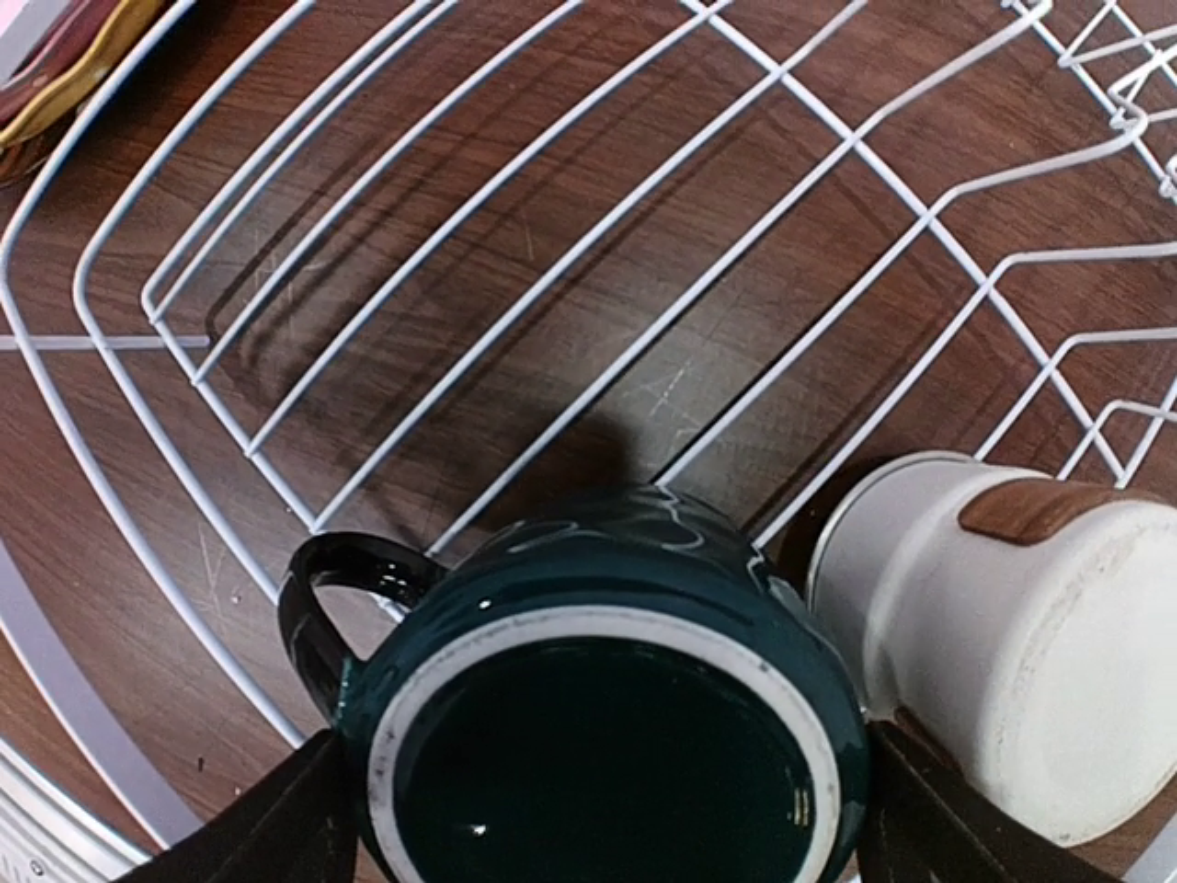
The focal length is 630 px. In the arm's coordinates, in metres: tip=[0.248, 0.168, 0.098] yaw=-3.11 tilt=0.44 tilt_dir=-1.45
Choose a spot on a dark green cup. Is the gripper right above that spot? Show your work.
Dark green cup: at (598, 703)
Where the gripper would land: (607, 771)
Error right in the image: about 0.000 m
Error up in the image: about 0.019 m
Image right, in the arm's axes = (cos(yaw), sin(yaw)) = (cos(-3.11), sin(-3.11)) = (-1.000, -0.032)
Image up, in the arm's axes = (-sin(yaw), cos(yaw)) = (0.032, -1.000)
Move = error right * image right + error up * image up = 0.000 * (-1.000, -0.032) + 0.019 * (0.032, -1.000) = (0.001, -0.019) m
Goal = tip + move = (0.248, 0.168) + (0.001, -0.019) = (0.249, 0.149) m
Distance to move = sqrt(0.001^2 + (-0.019)^2) = 0.019 m
Lined up (within 0.02 m)? 0.019 < 0.02, so yes
